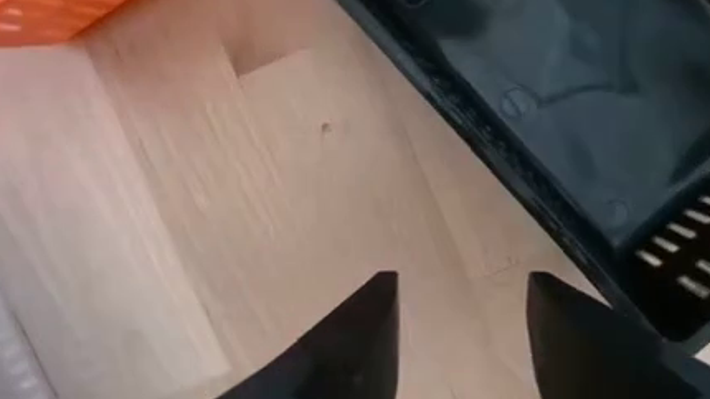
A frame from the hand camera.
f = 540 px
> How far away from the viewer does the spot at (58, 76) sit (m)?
Roughly 0.209 metres from the viewpoint.
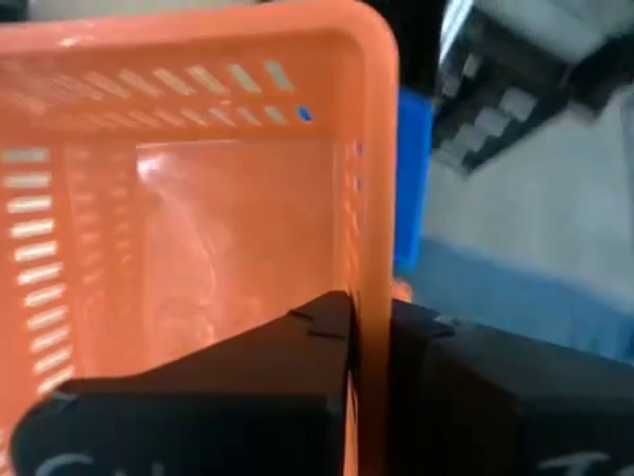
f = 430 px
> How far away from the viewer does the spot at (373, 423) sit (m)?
Roughly 0.077 metres from the viewpoint.
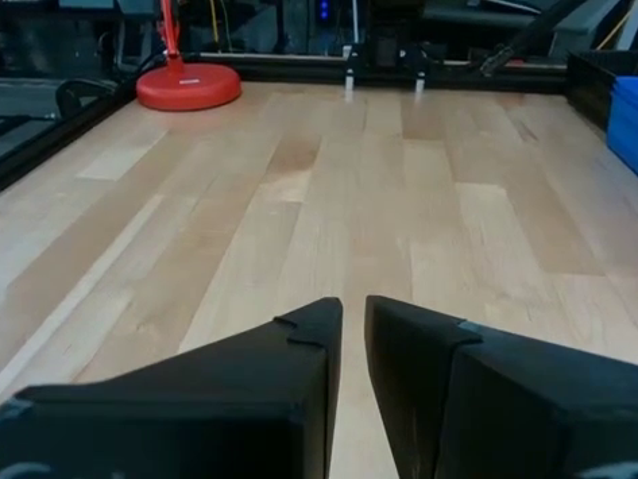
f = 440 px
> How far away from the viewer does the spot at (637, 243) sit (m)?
Roughly 0.359 metres from the viewpoint.
